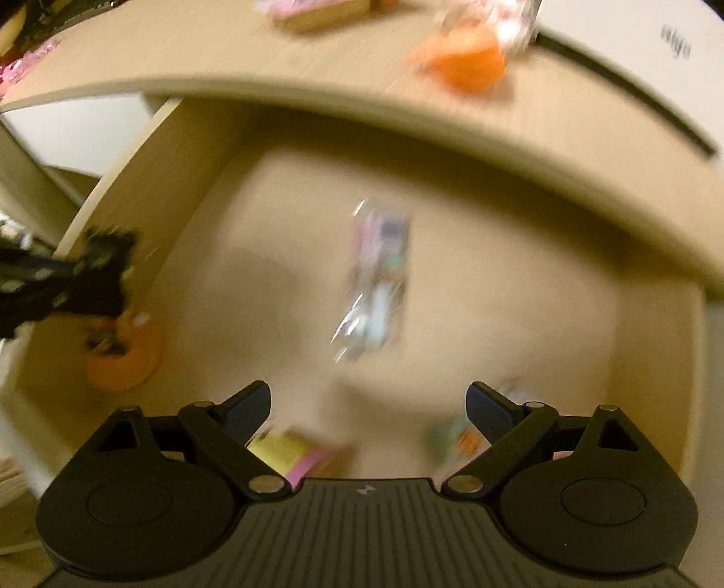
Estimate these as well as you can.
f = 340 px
**In this image, is the surface at x=359, y=424 over 9 cm away from the camera? Write 1 for yes and 0 for no.**
1

**What's the depth to the surface at x=174, y=68 (centimeters)?**
It's roughly 16.3 cm from the lens.

**depth check: the surface at x=275, y=185 vs the surface at x=523, y=451, which is farther**
the surface at x=275, y=185

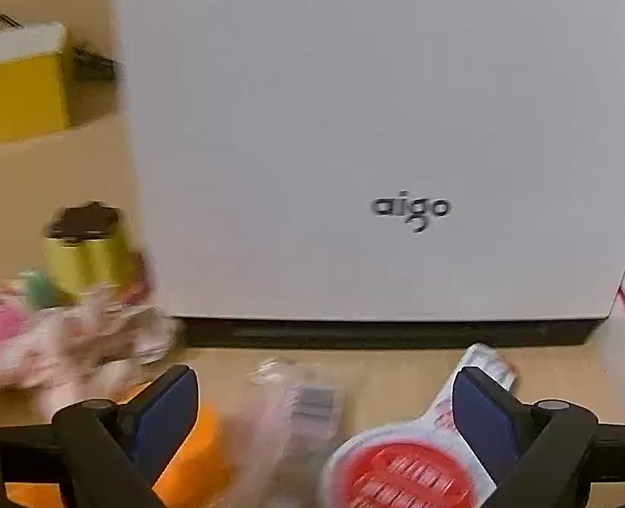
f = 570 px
**In this image, is the surface at x=432, y=380 over 50 cm away from the camera? Write 1 for yes and 0 for no.**
0

**What's the depth to the surface at x=497, y=109 (centimeters)?**
It's roughly 18.6 cm from the lens.

**depth check: the surface at x=25, y=0 vs the surface at x=202, y=70, which is farther**
the surface at x=25, y=0

